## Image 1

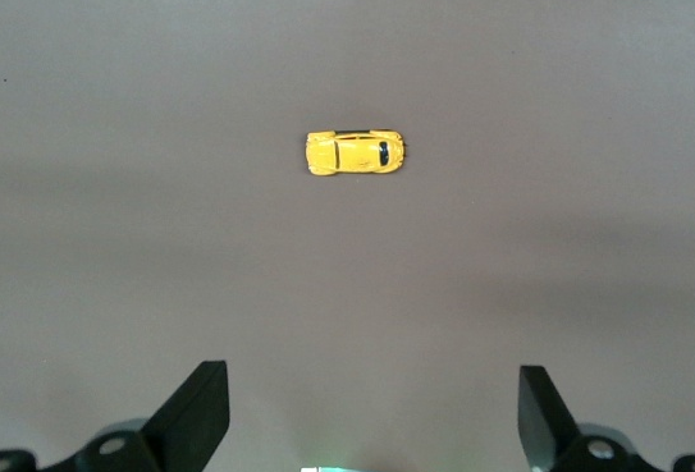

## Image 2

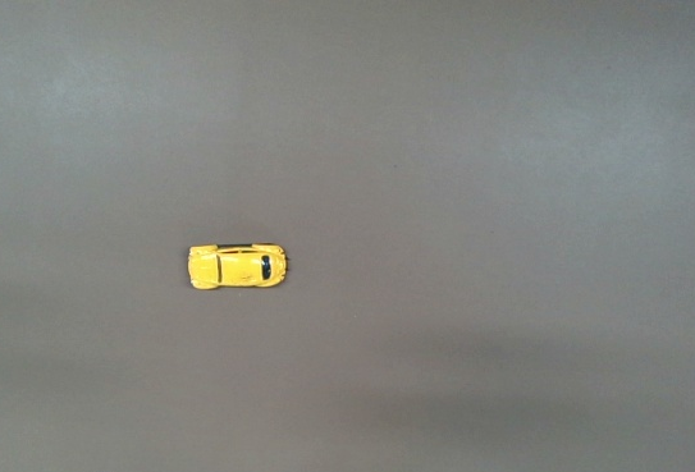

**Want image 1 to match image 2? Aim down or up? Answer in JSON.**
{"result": "up"}

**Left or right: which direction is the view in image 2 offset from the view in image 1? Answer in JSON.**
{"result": "right"}

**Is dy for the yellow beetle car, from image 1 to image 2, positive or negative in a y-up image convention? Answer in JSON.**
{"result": "negative"}

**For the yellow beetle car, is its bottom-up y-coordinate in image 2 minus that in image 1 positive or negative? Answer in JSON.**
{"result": "negative"}

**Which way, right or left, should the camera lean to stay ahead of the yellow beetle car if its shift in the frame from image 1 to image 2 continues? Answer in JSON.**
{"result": "left"}

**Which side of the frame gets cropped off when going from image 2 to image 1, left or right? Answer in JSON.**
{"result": "right"}

